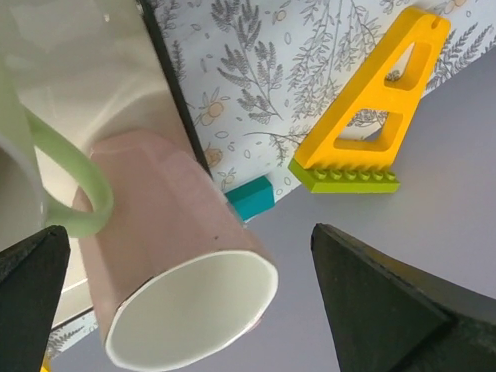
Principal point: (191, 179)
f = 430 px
Q: Along the camera axes (x right, y down, z forward), how far is the light pink cup from the camera in each direction? Give signed values in inches.
A: (-0.3, 1.3, 6.5)
